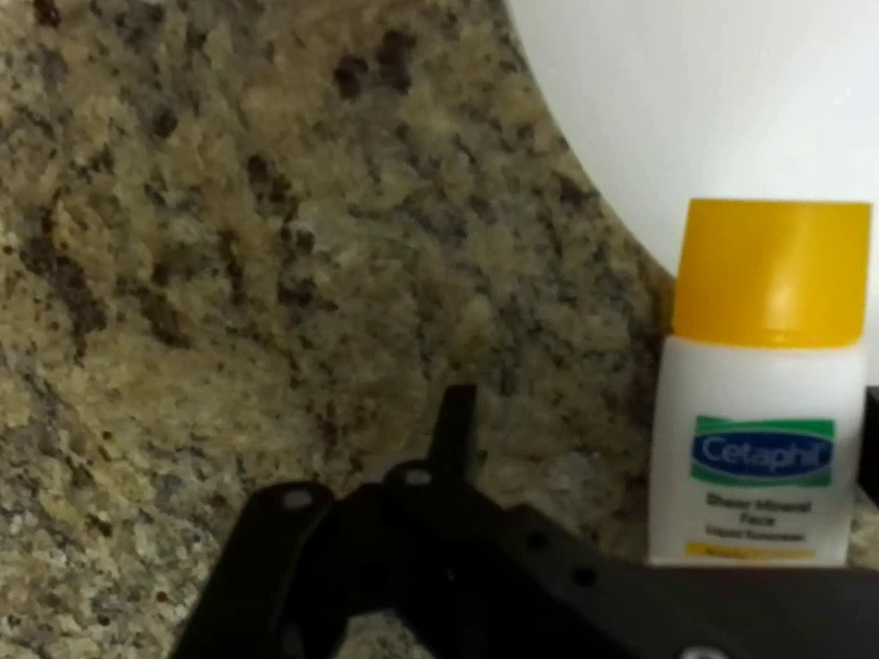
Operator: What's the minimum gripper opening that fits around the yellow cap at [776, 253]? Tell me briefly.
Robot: Maybe 3.6 cm.
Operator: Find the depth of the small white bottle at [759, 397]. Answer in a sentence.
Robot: Its depth is about 13.7 cm.
